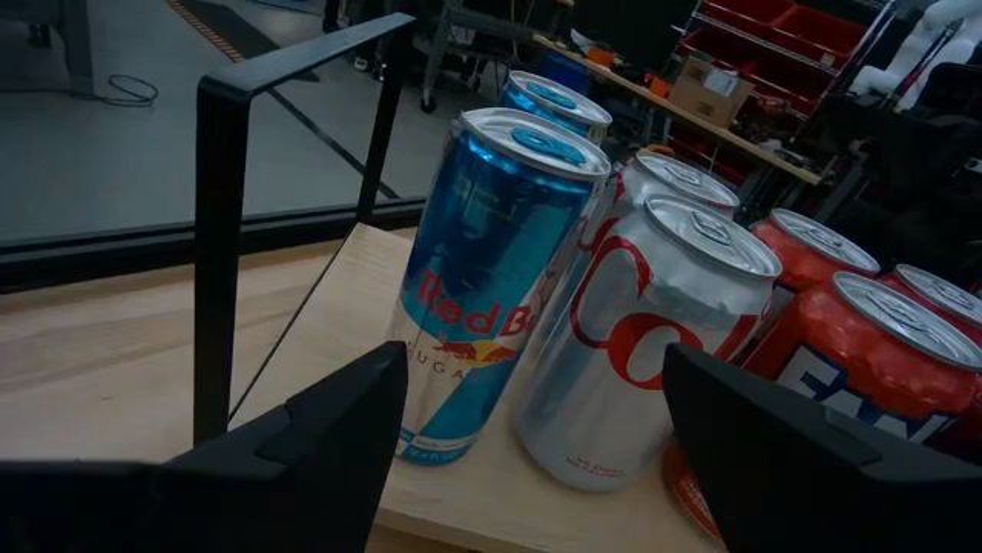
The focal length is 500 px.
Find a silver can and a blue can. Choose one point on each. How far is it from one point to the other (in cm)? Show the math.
Silver can: at (652, 346), depth ≈ 17.5 cm
Blue can: at (491, 292), depth ≈ 16.0 cm
Offset in the image plane ≈ 6.0 cm
Depth offset = 17.5 − 16.0 = 1.5 cm
Total distance = √(offset in the image plane² + depth offset²) = √(6.0² + 1.5²) = 6.2 cm
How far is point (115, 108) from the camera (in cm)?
207.3
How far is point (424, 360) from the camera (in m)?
0.180
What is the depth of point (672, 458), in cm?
24.3
